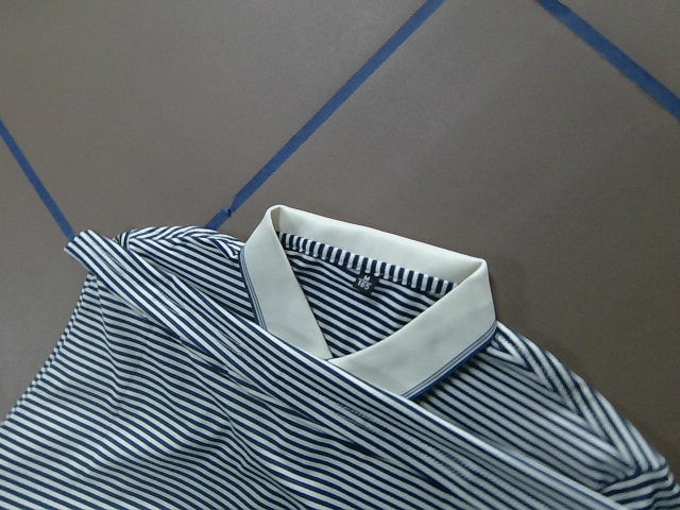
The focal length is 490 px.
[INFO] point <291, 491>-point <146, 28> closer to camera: point <291, 491>
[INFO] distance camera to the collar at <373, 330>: 33.7 cm
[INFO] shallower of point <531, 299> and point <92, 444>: point <531, 299>
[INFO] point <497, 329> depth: 31.1 cm
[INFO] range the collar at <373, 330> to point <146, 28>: 33.3 cm
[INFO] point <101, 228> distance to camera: 42.5 cm
